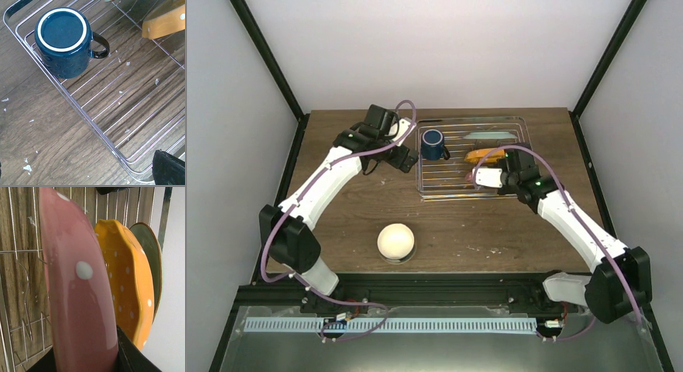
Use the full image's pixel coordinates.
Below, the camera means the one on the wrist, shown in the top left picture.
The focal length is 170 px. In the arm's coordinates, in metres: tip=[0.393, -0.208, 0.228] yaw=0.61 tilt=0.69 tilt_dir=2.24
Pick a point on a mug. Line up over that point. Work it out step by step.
Mug: at (63, 40)
Going straight down, the gripper lands at: (81, 150)
Gap right in the image ≈ -0.021 m
Gap up in the image ≈ 0.153 m
Image right, in the arm's axes = (cos(yaw), sin(yaw)) = (cos(0.61), sin(0.61)) = (0.820, 0.573)
Image up, in the arm's axes = (-sin(yaw), cos(yaw)) = (-0.573, 0.820)
Move = gap right × image right + gap up × image up = -0.021 × (0.820, 0.573) + 0.153 × (-0.573, 0.820) = (-0.105, 0.113) m
Target = tip + move = (0.393, -0.208) + (-0.105, 0.113) = (0.288, -0.095) m
Length of the move = √((-0.105)² + 0.113²) = 0.154 m
Lined up before moving (within 0.02 m)? 0.154 ≥ 0.02, so no
